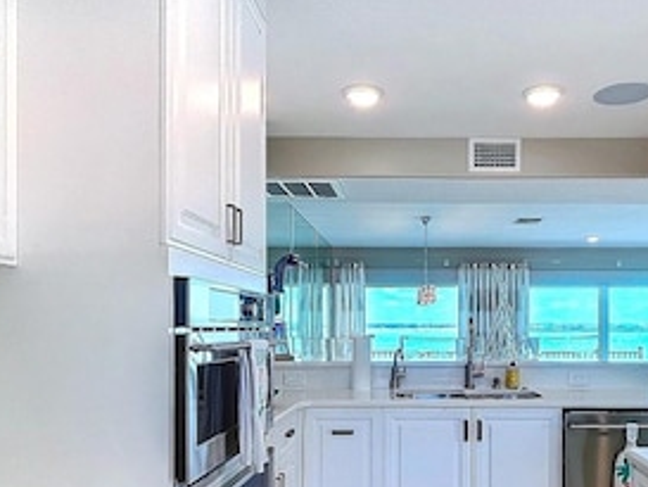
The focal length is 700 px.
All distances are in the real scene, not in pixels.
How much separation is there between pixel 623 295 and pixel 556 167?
511 cm

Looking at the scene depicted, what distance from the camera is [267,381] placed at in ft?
6.52

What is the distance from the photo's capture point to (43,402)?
1.47 meters

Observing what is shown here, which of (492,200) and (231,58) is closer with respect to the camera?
(231,58)

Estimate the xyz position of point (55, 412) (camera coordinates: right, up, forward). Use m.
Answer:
(-0.52, -0.34, 1.46)

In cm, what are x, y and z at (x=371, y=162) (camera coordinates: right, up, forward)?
(27, 40, 368)

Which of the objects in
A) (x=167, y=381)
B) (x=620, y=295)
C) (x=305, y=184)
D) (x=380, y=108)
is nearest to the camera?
(x=167, y=381)

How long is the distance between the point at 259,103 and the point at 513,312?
6.33 meters

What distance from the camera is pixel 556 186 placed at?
3.75m

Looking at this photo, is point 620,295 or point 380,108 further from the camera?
point 620,295

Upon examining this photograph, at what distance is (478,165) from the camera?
141 inches

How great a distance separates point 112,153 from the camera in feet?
4.85

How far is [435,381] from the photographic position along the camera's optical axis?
167 inches

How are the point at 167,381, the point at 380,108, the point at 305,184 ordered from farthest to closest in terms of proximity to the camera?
the point at 305,184, the point at 380,108, the point at 167,381

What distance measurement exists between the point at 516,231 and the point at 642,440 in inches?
143

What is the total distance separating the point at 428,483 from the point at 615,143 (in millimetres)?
1974

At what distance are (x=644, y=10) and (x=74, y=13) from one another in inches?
62.8

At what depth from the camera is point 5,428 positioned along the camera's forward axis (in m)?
1.48

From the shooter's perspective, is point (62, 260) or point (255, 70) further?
point (255, 70)

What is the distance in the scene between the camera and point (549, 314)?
8072 mm

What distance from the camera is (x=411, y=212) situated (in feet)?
18.2

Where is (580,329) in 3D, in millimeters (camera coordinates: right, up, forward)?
(3116, -1032, 8032)

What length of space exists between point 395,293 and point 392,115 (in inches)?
206
